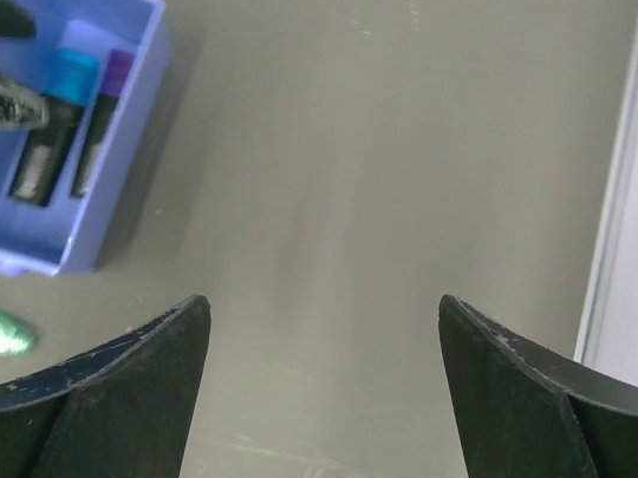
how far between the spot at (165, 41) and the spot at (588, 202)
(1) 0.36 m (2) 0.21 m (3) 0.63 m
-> 1
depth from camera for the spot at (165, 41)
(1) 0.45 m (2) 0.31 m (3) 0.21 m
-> 2
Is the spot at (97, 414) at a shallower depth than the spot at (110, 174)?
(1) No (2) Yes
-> 2
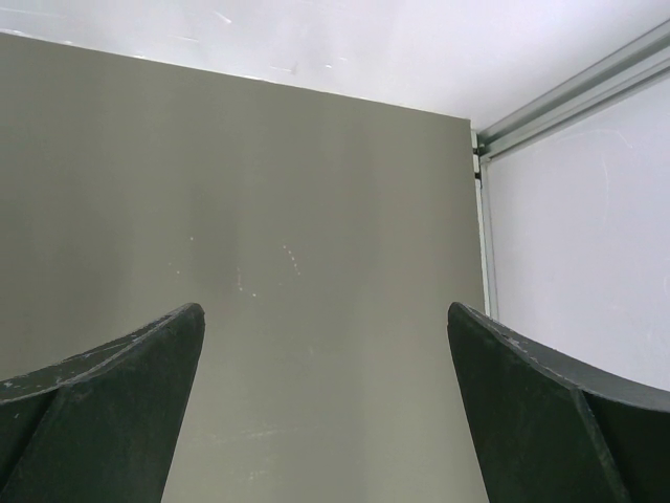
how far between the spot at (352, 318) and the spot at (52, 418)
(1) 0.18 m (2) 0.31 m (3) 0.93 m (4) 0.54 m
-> 2
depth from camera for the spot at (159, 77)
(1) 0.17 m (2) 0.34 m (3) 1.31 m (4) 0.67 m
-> 2
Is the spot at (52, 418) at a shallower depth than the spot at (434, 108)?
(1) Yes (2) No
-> 1
